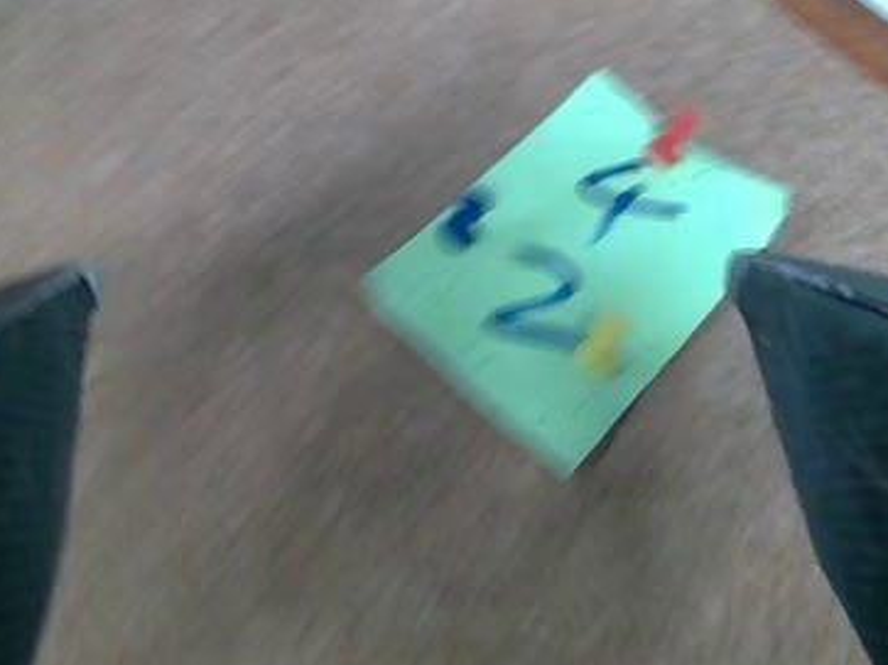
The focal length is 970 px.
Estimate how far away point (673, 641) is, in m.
0.15
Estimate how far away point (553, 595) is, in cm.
15.8
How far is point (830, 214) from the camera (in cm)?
20.2
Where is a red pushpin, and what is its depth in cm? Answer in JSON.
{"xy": [673, 133], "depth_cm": 20.9}
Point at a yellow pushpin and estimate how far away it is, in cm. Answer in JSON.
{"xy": [602, 347], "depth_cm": 18.1}
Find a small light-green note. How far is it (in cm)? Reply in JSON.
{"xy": [582, 266], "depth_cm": 19.0}
